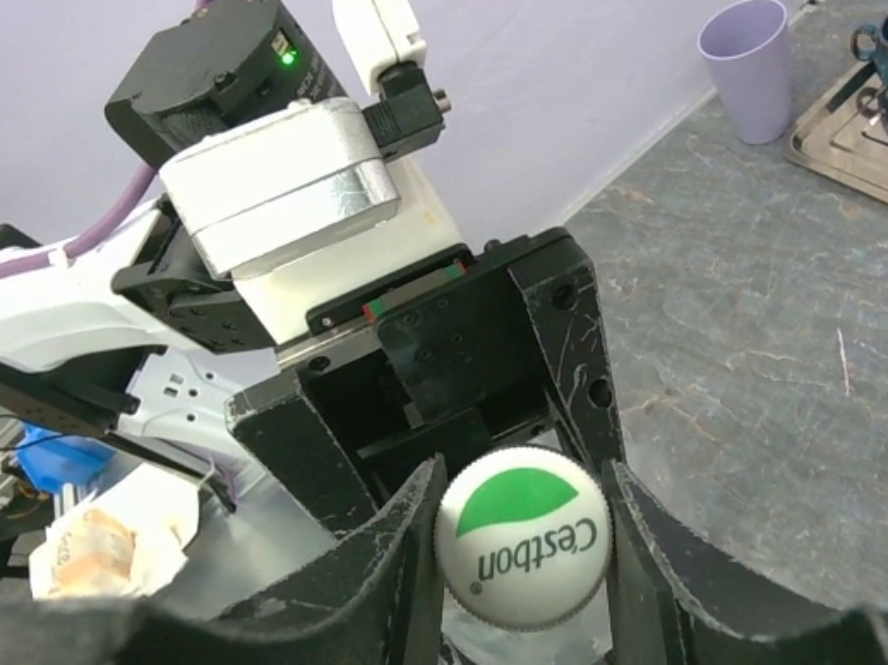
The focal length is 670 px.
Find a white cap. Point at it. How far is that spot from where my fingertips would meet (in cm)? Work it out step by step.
Where the fingertips would meet: pixel (528, 475), depth ≈ 14.9 cm
White cap: pixel (523, 518), depth ≈ 12.0 cm
Ahead = object depth − fingertip depth = 12.0 − 14.9 = -2.9 cm
Right of the fingertips ≈ 0.0 cm
Down from the fingertips ≈ 0.4 cm
Total distance = √(ahead² + right² + down²) = √((-2.9)² + 0.0² + 0.4²) = 2.9 cm
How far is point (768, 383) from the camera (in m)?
0.606
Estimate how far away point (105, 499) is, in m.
0.899
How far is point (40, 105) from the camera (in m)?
0.557
